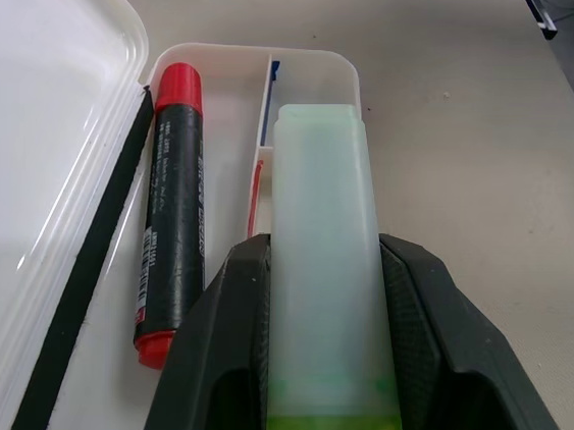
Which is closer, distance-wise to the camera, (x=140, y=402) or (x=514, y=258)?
(x=140, y=402)

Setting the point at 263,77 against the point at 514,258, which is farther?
the point at 263,77

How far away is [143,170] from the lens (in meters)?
0.148

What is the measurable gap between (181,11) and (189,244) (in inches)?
6.08

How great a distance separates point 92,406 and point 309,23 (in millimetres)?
196

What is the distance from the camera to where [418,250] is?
3.18 inches

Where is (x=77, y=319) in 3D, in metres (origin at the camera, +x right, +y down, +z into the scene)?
(-0.059, 0.030, 0.114)

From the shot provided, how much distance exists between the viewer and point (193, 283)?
111 millimetres

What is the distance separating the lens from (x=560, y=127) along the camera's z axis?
17.6 cm

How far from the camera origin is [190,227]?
4.75 inches

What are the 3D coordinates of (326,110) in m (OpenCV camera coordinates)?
(0.011, -0.030, 0.115)

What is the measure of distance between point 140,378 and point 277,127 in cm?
7.9

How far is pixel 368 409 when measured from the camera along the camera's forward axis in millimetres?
71

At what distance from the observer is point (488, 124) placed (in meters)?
0.175

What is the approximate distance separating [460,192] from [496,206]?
0.014 m

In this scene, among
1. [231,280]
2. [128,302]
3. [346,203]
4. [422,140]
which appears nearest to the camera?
[231,280]

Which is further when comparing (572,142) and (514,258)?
(572,142)

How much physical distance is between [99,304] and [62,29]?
0.310ft

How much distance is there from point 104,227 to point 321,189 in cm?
7.4

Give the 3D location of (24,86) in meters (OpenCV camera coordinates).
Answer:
(-0.078, -0.039, 0.121)

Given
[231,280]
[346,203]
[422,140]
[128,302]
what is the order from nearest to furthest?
[231,280], [346,203], [128,302], [422,140]

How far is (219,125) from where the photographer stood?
165 millimetres

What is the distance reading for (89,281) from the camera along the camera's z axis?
0.393ft
